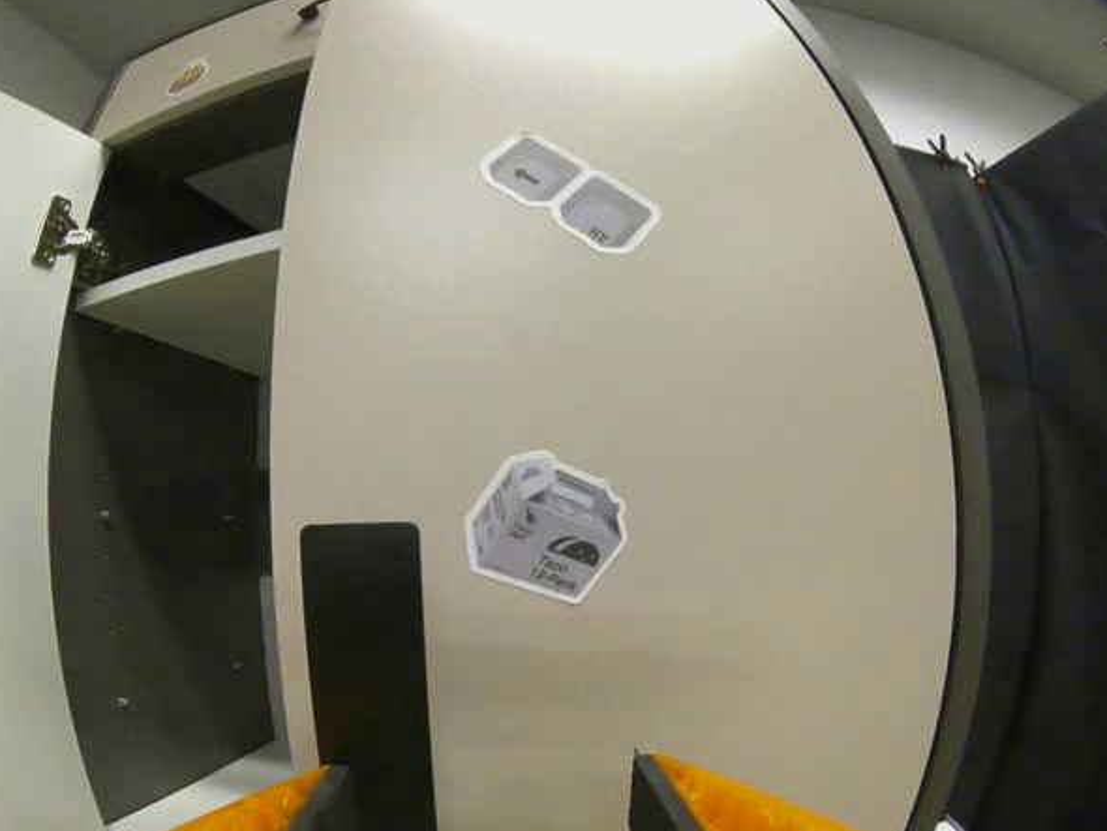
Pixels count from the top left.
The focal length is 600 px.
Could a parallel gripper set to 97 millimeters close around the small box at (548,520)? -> yes
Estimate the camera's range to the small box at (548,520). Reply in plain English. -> Around 195 millimeters.
